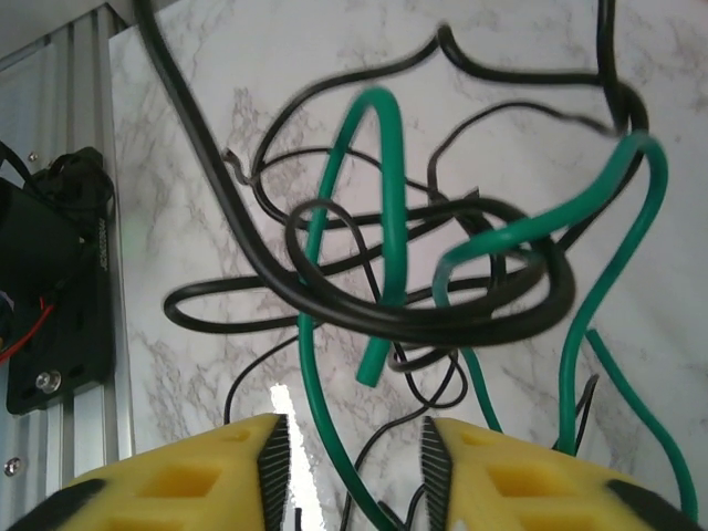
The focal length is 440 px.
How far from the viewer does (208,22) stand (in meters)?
0.39

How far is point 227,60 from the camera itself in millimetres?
355

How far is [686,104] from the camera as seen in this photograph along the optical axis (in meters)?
0.22

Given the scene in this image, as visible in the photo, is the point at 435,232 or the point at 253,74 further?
the point at 253,74

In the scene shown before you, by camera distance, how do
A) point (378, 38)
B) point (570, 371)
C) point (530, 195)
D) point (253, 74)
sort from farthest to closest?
point (253, 74) → point (378, 38) → point (530, 195) → point (570, 371)

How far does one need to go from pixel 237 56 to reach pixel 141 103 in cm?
9.2

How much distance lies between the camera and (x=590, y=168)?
0.740ft

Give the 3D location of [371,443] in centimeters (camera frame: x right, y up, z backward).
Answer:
(0.8, -8.1, -20.2)

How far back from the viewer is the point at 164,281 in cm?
27.9

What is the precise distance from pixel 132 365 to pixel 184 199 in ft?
0.38

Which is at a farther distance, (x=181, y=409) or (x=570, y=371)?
(x=181, y=409)

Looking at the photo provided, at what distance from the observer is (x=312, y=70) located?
31.9cm

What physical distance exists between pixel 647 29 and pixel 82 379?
0.39m

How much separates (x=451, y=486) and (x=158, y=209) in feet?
0.97

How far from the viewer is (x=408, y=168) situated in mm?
260

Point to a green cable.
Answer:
[315, 376]

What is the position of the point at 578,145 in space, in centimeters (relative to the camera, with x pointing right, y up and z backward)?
(12.0, 6.6, -23.3)

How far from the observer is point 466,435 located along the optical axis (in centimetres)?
7.9
